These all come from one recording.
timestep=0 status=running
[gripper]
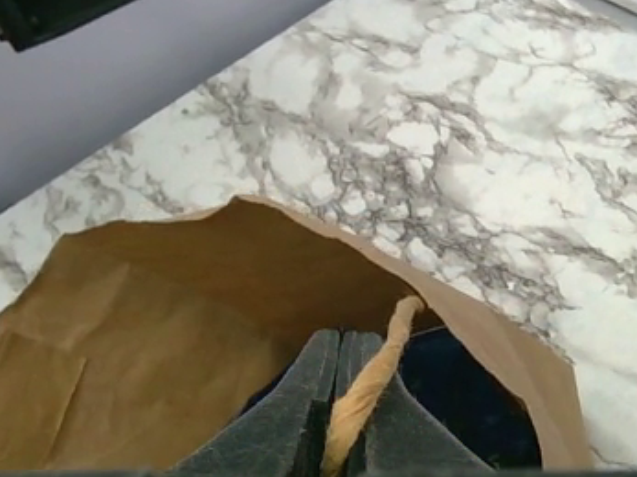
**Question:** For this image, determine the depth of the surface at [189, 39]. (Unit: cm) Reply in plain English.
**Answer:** That's 85.8 centimetres.

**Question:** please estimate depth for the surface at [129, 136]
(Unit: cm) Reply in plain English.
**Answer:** I'd estimate 83.4 centimetres.

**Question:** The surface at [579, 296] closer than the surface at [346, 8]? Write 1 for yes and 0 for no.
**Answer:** 1

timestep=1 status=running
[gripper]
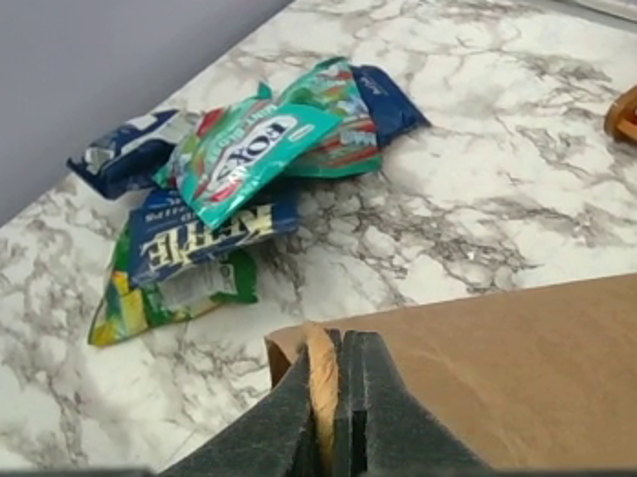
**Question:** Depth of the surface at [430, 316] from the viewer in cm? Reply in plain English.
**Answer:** 28.8 centimetres.

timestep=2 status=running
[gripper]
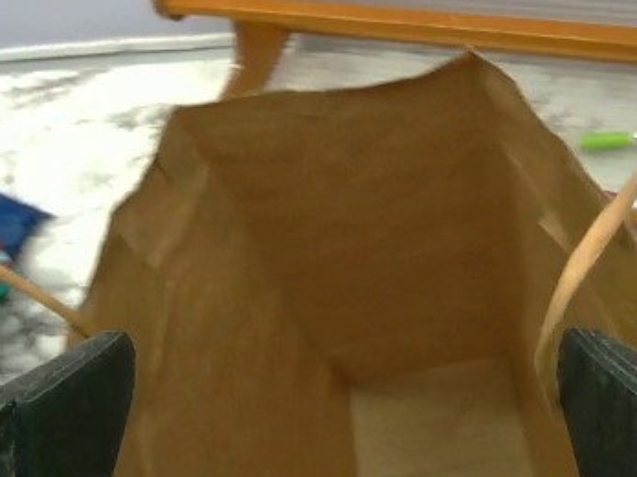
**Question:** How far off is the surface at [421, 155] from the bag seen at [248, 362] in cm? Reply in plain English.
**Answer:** Somewhere around 12.3 centimetres.

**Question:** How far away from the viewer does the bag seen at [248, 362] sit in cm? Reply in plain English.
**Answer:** Its depth is about 33.5 centimetres.

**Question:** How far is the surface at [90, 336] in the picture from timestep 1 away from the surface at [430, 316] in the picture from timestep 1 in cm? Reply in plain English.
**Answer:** Close to 43.1 centimetres.

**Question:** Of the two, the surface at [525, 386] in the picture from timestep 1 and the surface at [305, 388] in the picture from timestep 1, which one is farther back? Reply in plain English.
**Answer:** The surface at [525, 386] in the picture from timestep 1 is the farther one.

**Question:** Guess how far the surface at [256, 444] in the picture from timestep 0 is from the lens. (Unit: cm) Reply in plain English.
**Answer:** That's 8.6 centimetres.

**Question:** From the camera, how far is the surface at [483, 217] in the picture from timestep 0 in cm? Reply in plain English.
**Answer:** 62.4 centimetres from the camera.

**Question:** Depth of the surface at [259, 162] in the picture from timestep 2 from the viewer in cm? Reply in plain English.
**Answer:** About 30.5 centimetres.

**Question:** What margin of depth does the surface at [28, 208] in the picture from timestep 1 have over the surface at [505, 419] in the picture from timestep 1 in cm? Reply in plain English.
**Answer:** Depth difference is 58.4 centimetres.

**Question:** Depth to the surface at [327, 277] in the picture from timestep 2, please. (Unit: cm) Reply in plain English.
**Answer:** 37.6 centimetres from the camera.

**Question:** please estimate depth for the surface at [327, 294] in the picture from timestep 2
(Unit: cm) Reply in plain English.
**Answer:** Around 39.0 centimetres.

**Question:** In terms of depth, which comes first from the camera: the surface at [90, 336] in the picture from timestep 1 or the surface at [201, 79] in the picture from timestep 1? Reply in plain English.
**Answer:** That would be the surface at [90, 336] in the picture from timestep 1.

